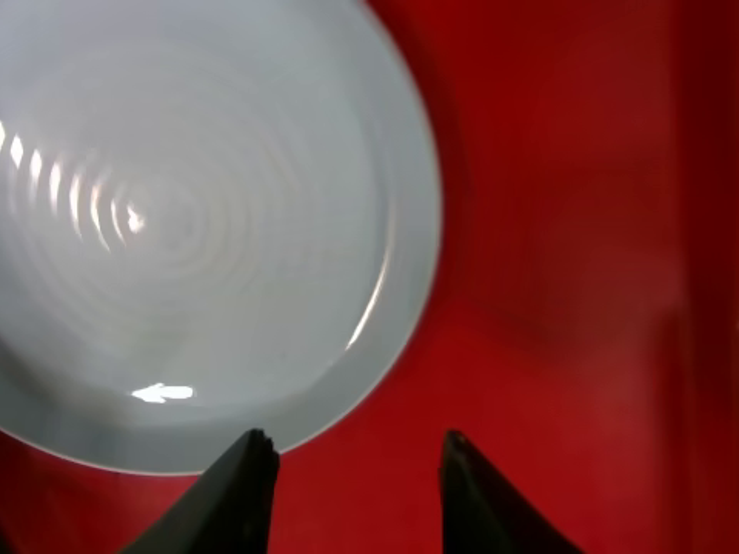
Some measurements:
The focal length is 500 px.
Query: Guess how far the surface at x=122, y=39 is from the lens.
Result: 13.1 cm
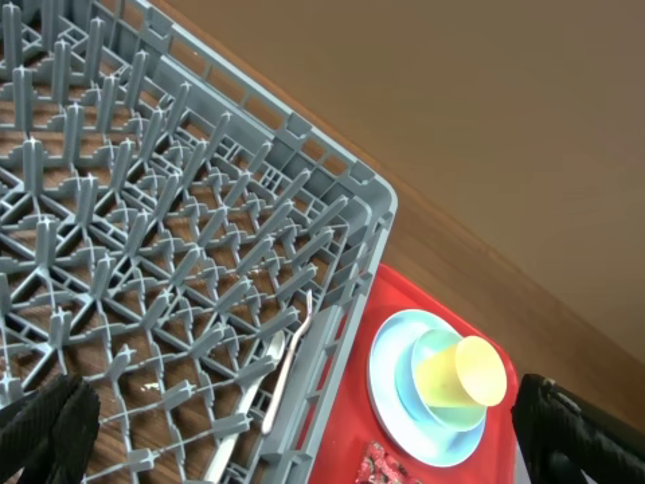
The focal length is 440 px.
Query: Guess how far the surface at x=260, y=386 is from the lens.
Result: 43.6 cm
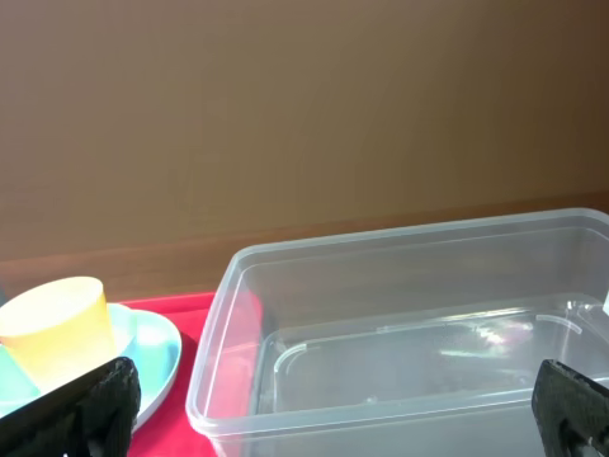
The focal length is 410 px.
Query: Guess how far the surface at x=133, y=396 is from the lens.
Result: 9.6 cm
